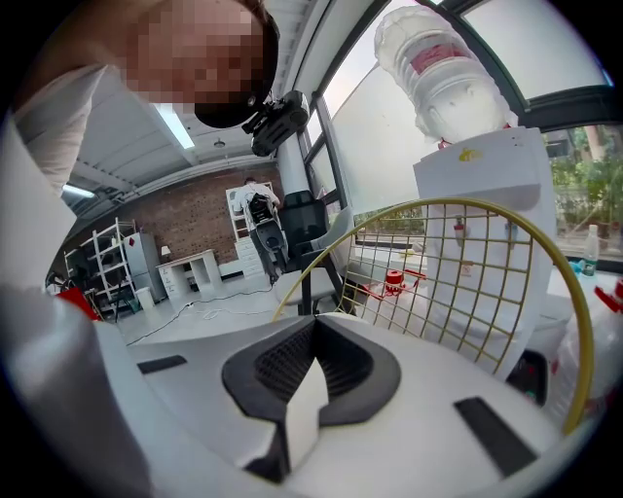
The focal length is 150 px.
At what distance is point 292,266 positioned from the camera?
1175mm

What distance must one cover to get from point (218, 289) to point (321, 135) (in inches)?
124.36

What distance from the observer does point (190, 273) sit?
2581 millimetres

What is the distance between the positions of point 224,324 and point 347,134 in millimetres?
2527

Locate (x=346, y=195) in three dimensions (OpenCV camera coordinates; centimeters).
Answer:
(37.7, -58.9, 177.8)

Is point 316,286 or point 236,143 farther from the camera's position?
point 236,143

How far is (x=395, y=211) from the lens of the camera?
1.018 ft

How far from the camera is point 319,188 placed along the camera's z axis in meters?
2.601

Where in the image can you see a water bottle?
[439,64]

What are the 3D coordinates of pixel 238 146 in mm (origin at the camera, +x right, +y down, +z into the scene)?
(-1790, -2234, 2798)

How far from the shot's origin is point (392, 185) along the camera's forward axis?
1.166m

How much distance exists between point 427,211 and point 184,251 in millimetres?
4024

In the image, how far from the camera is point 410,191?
102.6cm

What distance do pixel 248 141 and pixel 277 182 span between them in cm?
121.0

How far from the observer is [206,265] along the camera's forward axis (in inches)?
95.01

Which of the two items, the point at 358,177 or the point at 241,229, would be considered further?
the point at 241,229

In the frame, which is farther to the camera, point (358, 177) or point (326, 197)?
point (326, 197)

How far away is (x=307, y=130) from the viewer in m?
2.385
